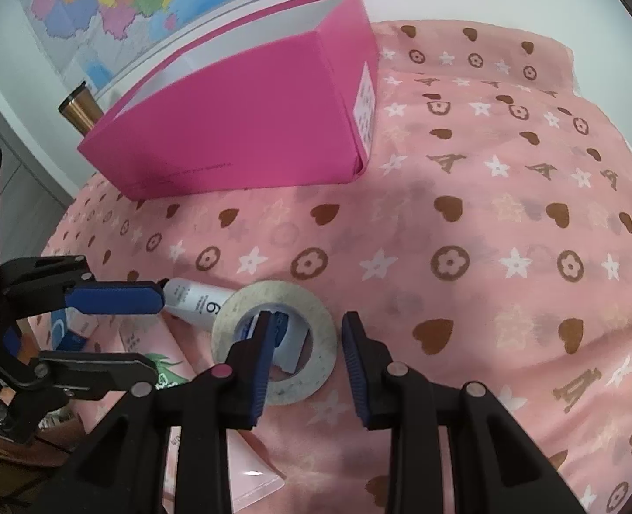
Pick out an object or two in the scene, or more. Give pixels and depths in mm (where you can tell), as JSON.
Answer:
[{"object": "white tube", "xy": [195, 303], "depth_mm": 138}, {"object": "copper-coloured flask", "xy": [77, 110]}, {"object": "small blue-and-white box", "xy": [70, 328]}]

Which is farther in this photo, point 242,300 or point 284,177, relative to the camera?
point 284,177

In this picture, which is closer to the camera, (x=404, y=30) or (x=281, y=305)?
(x=281, y=305)

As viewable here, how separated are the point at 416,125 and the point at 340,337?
0.171m

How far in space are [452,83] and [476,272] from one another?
0.737ft

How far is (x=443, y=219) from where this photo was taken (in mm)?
140

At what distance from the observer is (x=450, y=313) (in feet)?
0.371

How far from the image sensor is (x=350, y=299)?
0.134m

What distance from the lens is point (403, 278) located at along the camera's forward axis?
13.0 centimetres

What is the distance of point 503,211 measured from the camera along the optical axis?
0.425 ft

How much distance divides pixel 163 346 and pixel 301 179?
14.2cm

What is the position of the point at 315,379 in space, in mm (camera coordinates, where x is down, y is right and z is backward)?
(54, 0, -110)

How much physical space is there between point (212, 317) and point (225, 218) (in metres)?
0.092

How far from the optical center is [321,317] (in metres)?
0.120

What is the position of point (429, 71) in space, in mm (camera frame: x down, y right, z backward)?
(-227, 142, -250)

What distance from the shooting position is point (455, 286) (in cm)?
11.9

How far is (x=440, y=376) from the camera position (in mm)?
99

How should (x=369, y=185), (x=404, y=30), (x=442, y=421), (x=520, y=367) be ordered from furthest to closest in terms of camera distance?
(x=404, y=30) > (x=369, y=185) > (x=520, y=367) > (x=442, y=421)
